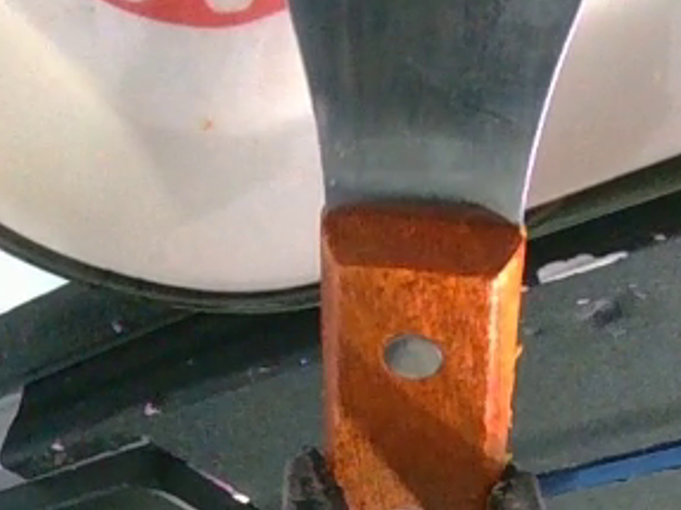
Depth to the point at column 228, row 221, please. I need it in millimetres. 156
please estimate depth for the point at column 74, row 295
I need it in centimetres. 22.1
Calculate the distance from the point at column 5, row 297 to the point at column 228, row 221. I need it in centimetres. 6.1
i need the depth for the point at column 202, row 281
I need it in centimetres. 15.6
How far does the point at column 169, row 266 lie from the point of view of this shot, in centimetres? 15.6
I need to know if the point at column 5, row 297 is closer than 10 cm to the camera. No
